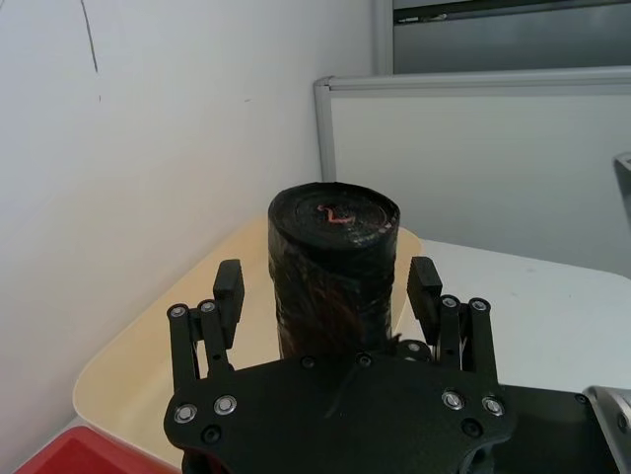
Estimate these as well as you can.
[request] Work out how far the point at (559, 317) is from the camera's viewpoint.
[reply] Its depth is about 18.8 inches.
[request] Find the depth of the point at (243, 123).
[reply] Estimated at 20.3 inches.
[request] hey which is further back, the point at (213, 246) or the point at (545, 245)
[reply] The more distant is the point at (545, 245).
